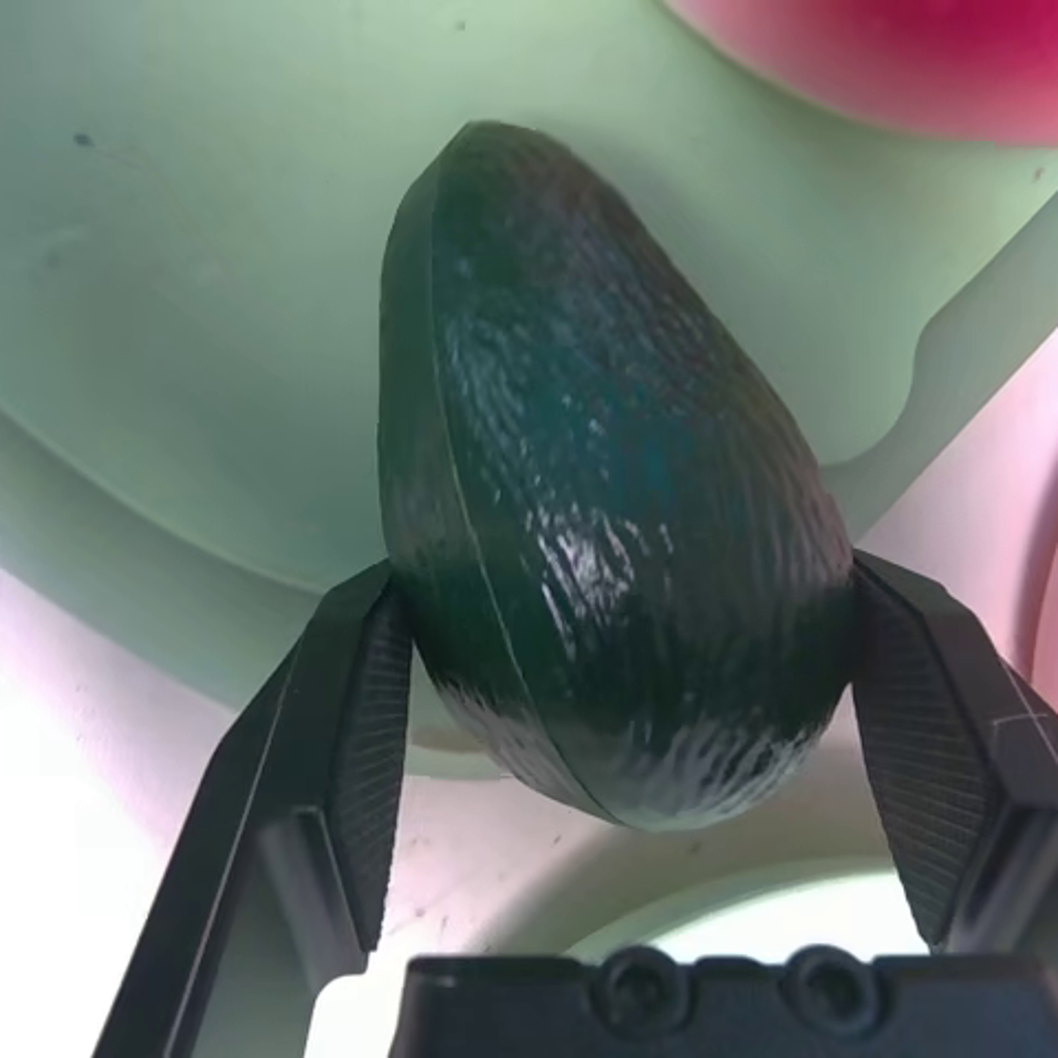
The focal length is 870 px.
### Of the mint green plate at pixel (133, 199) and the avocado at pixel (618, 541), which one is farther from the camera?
The mint green plate

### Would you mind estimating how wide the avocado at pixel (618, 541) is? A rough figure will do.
Roughly 5 cm

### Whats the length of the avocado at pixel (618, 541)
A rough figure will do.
Roughly 8 cm

